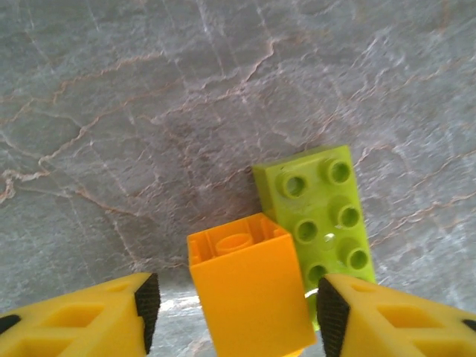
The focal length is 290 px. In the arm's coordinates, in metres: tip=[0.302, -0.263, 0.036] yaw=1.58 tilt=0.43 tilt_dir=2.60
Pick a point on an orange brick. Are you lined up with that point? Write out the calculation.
Orange brick: at (249, 290)
Spot straight below the gripper: (238, 287)
Error right in the picture ≈ 0.001 m
Error up in the picture ≈ 0.002 m
Picture right, in the arm's axes = (cos(yaw), sin(yaw)) = (cos(1.58), sin(1.58)) = (-0.009, 1.000)
Picture up, in the arm's axes = (-sin(yaw), cos(yaw)) = (-1.000, -0.009)
Move = error right × picture right + error up × picture up = 0.001 × (-0.009, 1.000) + 0.002 × (-1.000, -0.009) = (-0.002, 0.001) m
Goal = tip + move = (0.302, -0.263) + (-0.002, 0.001) = (0.300, -0.262) m
Length of the move = √((-0.002)² + 0.001²) = 0.002 m
Lined up (within 0.02 m)? 0.002 < 0.02, so yes
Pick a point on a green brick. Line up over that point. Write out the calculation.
Green brick: at (324, 224)
Spot straight below the gripper: (238, 287)
Error right in the picture ≈ 0.032 m
Error up in the picture ≈ 0.018 m
Picture right, in the arm's axes = (cos(yaw), sin(yaw)) = (cos(1.58), sin(1.58)) = (-0.009, 1.000)
Picture up, in the arm's axes = (-sin(yaw), cos(yaw)) = (-1.000, -0.009)
Move = error right × picture right + error up × picture up = 0.032 × (-0.009, 1.000) + 0.018 × (-1.000, -0.009) = (-0.018, 0.032) m
Goal = tip + move = (0.302, -0.263) + (-0.018, 0.032) = (0.284, -0.231) m
Length of the move = √((-0.018)² + 0.032²) = 0.037 m
Already lined up (within 0.02 m)? 0.037 ≥ 0.02, so no
